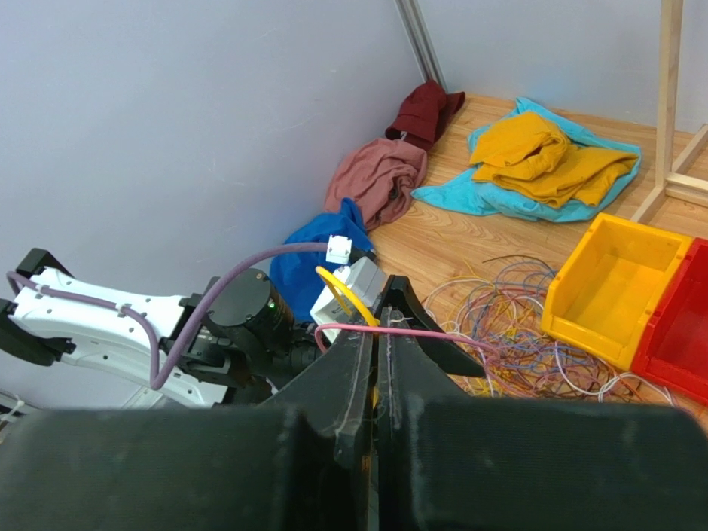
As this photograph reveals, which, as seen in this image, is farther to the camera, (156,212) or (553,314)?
(156,212)

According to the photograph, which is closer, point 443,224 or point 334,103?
point 443,224

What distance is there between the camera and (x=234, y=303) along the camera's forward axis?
0.399 m

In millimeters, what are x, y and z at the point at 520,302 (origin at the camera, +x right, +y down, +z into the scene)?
(249, 55, 719)

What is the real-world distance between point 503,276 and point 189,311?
0.485 meters

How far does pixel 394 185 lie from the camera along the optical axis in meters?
0.933

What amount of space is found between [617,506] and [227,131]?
0.904 m

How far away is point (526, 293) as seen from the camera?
723mm

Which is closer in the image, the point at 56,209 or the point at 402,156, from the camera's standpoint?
the point at 56,209

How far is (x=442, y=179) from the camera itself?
3.118ft

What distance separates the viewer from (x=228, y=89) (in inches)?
32.88

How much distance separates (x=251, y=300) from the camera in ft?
1.298

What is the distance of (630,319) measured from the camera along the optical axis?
0.631 m

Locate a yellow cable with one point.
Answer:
(346,290)

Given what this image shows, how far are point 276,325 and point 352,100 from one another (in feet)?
2.338

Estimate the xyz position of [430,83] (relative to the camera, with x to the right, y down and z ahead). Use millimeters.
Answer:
(172, -408, 1078)

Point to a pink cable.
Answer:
[411, 331]

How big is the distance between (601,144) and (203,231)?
0.713 metres

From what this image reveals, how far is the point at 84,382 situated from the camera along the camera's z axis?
0.865m
